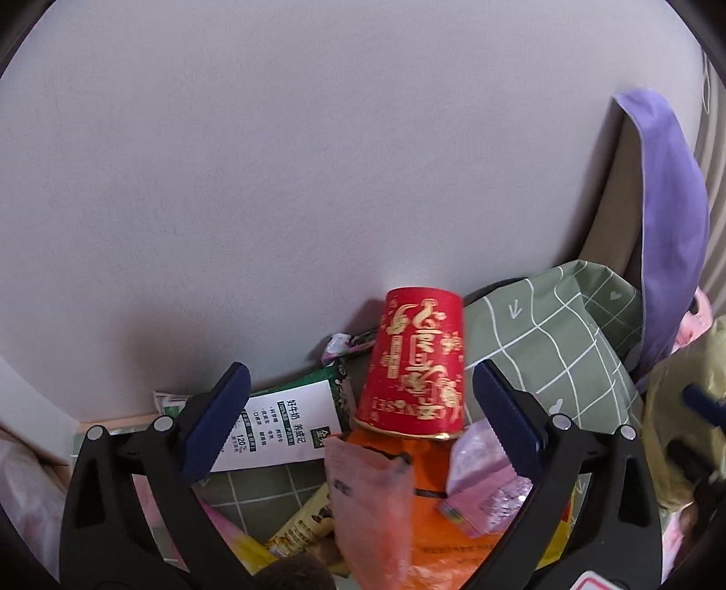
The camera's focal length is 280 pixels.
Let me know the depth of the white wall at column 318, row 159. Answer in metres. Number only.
0.103
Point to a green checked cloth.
column 553, row 336
